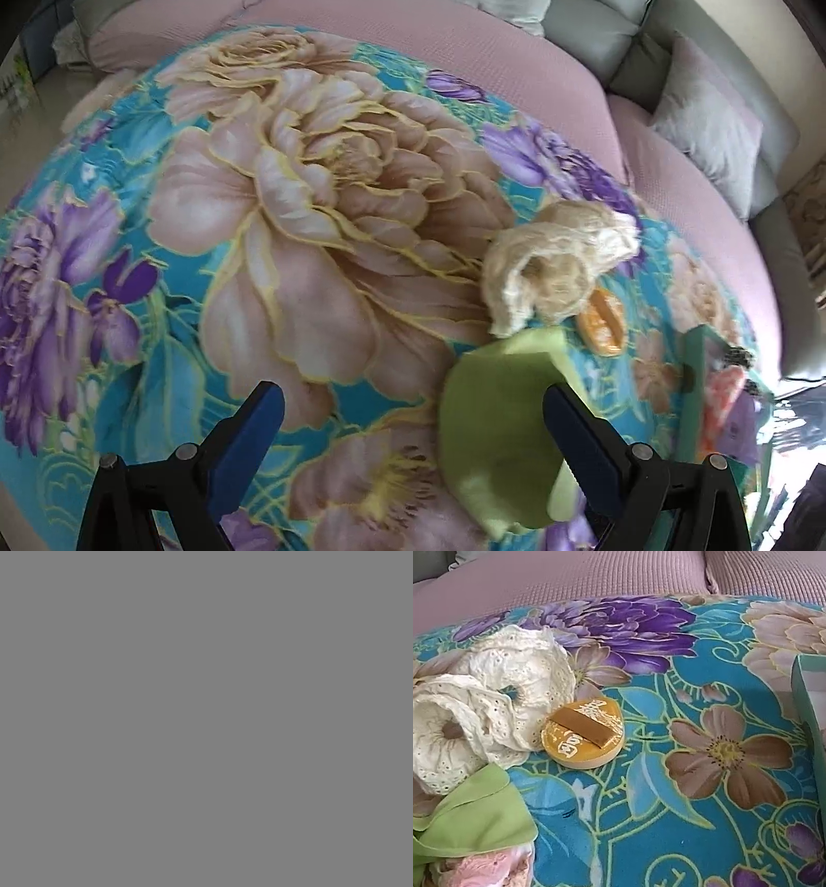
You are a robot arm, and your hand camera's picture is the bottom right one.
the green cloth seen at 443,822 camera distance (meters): 0.14
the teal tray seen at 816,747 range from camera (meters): 0.15
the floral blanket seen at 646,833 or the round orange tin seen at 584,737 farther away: round orange tin
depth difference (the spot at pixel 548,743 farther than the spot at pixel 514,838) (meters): 0.05
